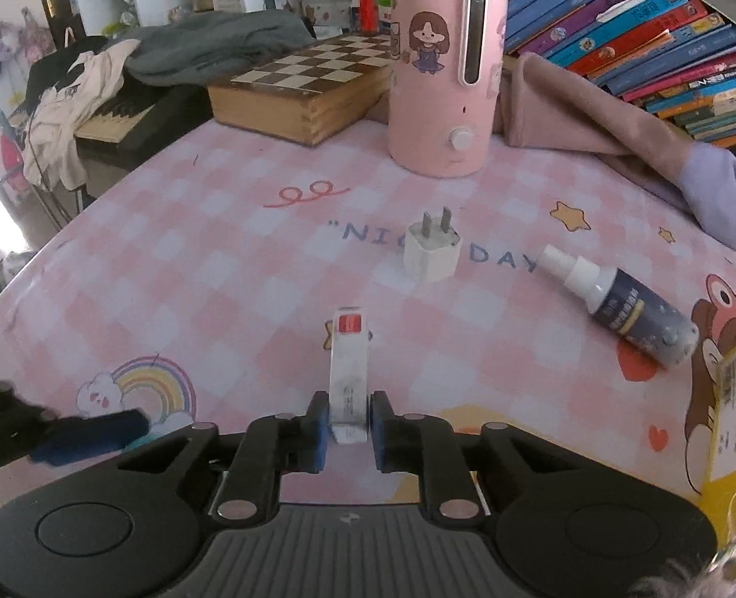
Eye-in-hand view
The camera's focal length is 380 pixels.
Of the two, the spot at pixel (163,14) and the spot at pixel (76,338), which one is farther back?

spot at pixel (163,14)

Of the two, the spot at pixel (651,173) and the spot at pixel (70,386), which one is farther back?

spot at pixel (651,173)

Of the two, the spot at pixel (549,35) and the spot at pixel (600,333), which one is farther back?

spot at pixel (549,35)

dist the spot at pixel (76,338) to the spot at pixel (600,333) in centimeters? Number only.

33.9

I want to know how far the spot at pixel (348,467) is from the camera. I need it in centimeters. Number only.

15.8

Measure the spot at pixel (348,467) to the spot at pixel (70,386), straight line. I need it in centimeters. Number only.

17.9

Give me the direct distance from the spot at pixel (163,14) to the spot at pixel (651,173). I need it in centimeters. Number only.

109.1

